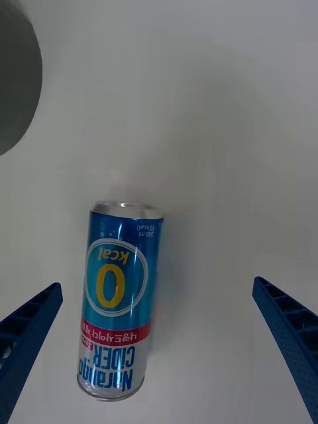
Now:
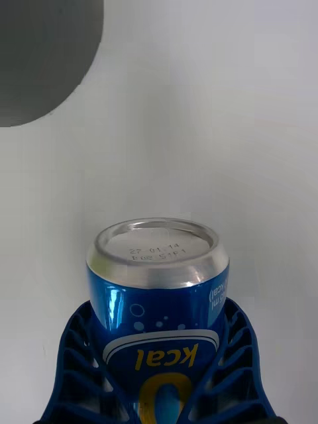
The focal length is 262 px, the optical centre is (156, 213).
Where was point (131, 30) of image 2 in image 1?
[65, 54]
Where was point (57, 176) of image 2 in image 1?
[44, 176]
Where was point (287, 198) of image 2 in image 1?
[203, 142]
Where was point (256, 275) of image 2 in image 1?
[194, 212]
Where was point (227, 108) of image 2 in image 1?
[142, 86]
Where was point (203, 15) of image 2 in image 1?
[109, 22]
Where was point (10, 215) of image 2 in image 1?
[22, 213]
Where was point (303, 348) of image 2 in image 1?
[247, 264]
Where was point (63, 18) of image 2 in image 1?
[11, 65]
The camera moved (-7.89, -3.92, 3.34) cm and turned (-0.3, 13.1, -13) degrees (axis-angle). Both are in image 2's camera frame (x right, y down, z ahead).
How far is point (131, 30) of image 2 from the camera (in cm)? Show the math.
Same point in image 1: (65, 54)
Lens distortion: too large to triangulate
Depth by eye: about 17.5 cm
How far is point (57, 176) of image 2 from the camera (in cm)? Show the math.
Same point in image 1: (44, 176)
Lens distortion: small
Without the rotation = (44, 176) rotated by (0.3, -13.1, 13) degrees = (-22, 135)
Disparity in x = -22 - 57 = -79 px
Pixels from centre = -22 - 156 = -178 px
Depth = (focal length * move right - pixels from centre * move ahead) / disparity = (262 * (-7.89) - (-178) * 3.34) / (-79) = (-2067.18 - (-594.52)) / (-79) = -1472.66 / (-79) = 18.6 cm
